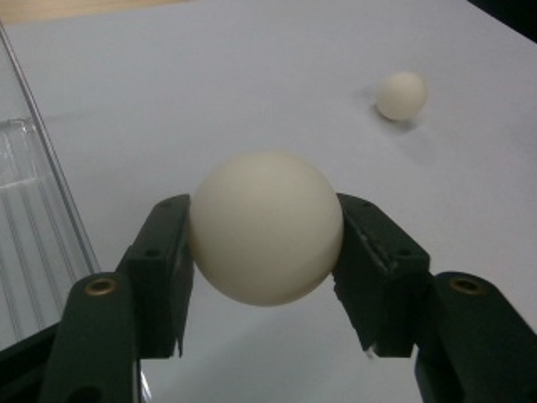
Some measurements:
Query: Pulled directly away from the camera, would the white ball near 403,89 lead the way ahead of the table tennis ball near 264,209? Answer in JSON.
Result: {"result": "yes"}
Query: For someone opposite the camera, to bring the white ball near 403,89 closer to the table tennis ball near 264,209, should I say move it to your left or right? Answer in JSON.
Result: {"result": "right"}
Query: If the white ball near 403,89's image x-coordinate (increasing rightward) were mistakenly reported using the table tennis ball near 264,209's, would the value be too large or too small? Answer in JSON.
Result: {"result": "too small"}
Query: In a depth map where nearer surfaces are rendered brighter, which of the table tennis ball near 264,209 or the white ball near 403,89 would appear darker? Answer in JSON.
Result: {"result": "the white ball"}
